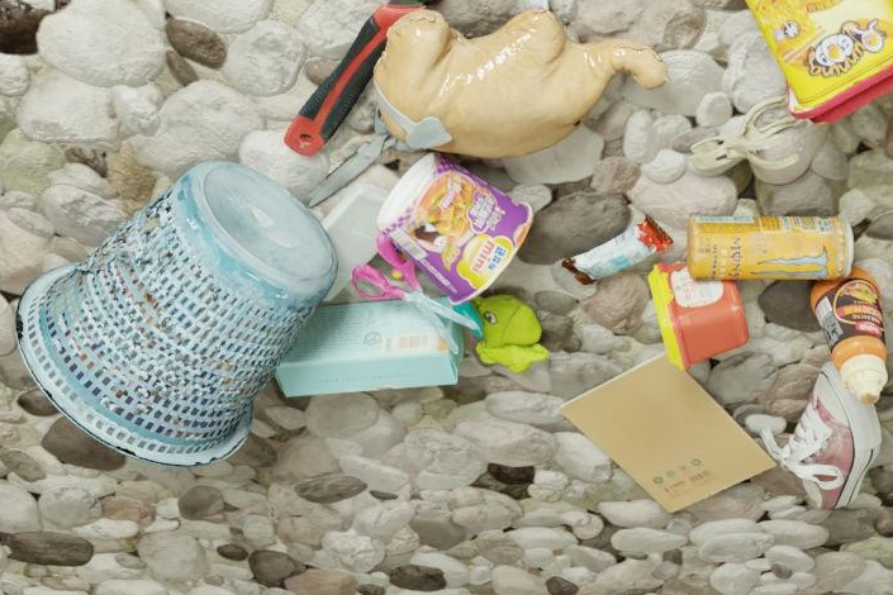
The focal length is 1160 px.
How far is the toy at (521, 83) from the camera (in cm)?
91.8
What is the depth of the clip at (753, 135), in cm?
99.1
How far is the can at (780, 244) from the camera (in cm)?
106.0
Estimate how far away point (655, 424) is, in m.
1.265
